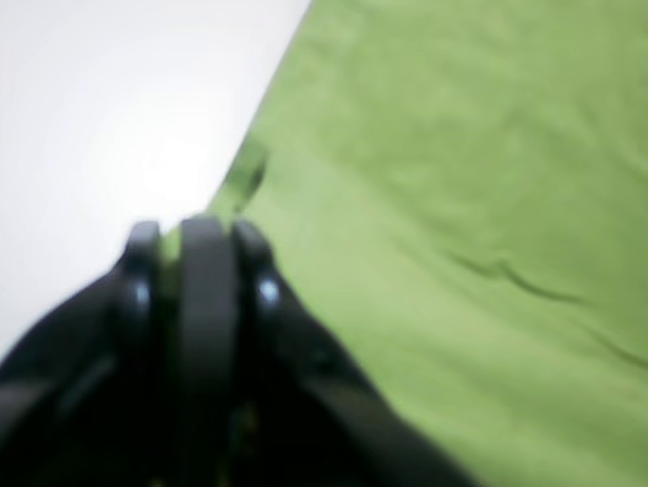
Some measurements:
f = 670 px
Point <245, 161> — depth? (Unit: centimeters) Around 22.0 centimeters.
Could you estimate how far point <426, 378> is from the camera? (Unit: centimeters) Around 21.0 centimeters.
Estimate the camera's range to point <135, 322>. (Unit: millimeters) Around 92 millimeters.
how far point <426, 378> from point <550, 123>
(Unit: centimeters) Around 10.7 centimeters.
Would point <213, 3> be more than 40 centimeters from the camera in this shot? No.
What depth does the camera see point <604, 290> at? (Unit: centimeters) Around 24.3 centimeters.
